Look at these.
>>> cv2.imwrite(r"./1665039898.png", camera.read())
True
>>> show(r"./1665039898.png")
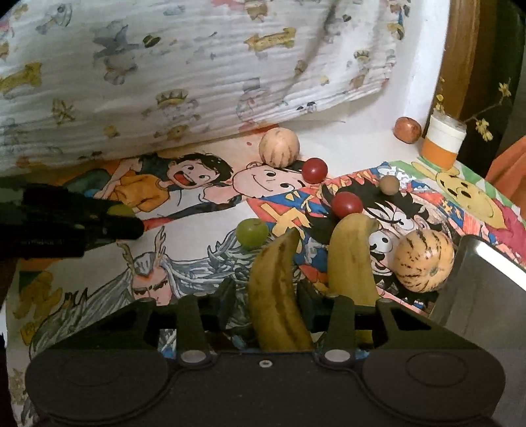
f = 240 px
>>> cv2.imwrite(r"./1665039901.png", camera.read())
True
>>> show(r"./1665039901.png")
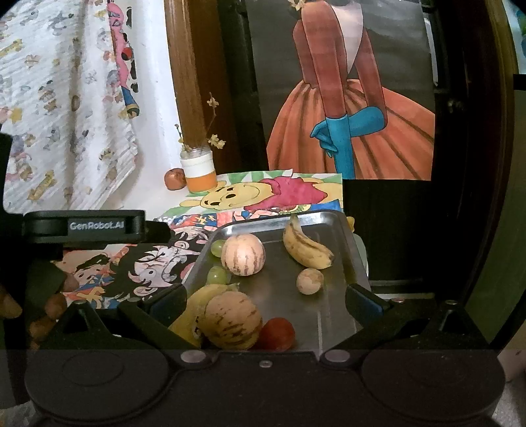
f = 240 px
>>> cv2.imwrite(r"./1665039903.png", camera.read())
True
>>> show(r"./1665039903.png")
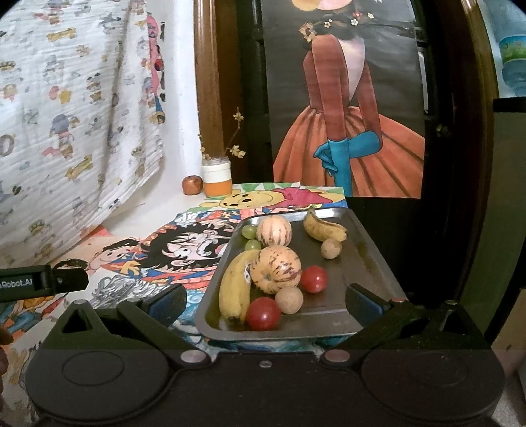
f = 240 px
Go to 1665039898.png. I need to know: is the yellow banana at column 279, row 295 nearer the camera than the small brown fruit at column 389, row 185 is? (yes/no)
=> yes
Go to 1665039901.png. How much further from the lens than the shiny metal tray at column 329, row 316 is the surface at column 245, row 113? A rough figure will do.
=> 23 inches
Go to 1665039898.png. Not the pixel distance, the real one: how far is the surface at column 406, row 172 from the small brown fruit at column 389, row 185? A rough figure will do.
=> 5 inches
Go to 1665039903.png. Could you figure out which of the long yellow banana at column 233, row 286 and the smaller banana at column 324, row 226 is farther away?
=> the smaller banana
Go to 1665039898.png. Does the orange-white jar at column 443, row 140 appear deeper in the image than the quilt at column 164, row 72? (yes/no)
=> yes
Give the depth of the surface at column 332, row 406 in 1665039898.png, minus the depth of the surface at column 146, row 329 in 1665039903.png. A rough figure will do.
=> -1 inch
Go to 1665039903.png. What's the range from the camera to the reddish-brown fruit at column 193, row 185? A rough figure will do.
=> 28 inches
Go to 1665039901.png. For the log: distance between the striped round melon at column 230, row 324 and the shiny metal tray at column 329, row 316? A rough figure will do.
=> 4 inches
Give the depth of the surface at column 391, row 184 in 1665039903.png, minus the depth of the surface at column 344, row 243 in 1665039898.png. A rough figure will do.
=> 27 inches
